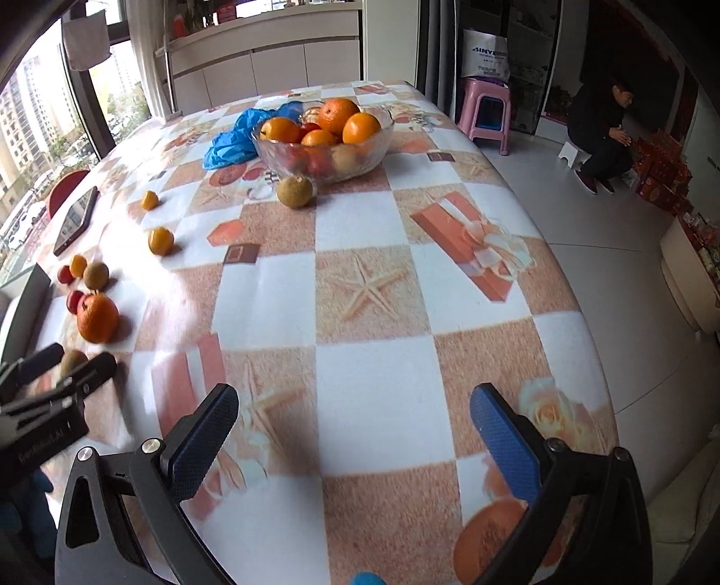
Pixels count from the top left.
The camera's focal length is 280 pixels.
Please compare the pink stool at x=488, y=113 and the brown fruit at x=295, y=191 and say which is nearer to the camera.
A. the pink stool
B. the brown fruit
B. the brown fruit

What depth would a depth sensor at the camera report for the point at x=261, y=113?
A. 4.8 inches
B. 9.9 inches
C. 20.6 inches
B. 9.9 inches

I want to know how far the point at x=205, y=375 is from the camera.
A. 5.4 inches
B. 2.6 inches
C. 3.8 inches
A. 5.4 inches

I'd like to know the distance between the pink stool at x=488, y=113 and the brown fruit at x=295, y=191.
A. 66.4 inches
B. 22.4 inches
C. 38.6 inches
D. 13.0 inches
A. 66.4 inches

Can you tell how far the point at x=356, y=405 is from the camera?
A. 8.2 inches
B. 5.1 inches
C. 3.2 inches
B. 5.1 inches

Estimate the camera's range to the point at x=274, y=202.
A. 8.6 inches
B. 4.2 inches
A. 8.6 inches

